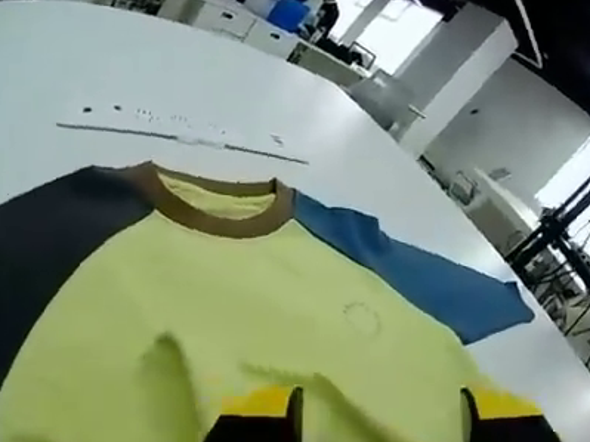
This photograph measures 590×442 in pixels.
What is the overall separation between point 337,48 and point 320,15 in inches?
92.40

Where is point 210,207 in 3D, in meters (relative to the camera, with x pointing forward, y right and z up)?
(0.222, -0.062, 0.011)

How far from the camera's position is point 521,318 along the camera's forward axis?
1.189ft

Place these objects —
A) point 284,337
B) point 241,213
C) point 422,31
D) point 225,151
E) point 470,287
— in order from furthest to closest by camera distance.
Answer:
point 422,31
point 470,287
point 225,151
point 241,213
point 284,337

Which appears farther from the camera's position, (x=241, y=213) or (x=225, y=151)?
(x=225, y=151)

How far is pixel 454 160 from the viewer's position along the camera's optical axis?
4.431m

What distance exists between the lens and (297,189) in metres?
0.302

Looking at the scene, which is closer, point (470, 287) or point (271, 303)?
point (271, 303)

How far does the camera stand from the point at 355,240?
0.287 metres

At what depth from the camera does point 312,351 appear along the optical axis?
171 mm

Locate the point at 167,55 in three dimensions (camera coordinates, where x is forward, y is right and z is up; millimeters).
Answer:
(438, -229, 273)

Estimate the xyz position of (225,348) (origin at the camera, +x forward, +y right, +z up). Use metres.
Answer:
(0.146, -0.038, -0.062)

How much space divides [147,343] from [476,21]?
4789mm

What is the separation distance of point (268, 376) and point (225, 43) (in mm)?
775

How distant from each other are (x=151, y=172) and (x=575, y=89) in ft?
17.648

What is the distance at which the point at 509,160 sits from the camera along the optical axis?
3.821 m

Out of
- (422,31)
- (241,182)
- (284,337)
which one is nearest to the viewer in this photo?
(284,337)

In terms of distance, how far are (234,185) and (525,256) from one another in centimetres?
83.7

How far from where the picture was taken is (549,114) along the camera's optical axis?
10.977 ft

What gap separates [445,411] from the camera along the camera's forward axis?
0.164 metres

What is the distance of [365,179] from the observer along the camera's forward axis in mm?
445

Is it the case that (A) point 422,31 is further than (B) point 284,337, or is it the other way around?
(A) point 422,31

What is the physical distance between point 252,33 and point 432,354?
2.217 m
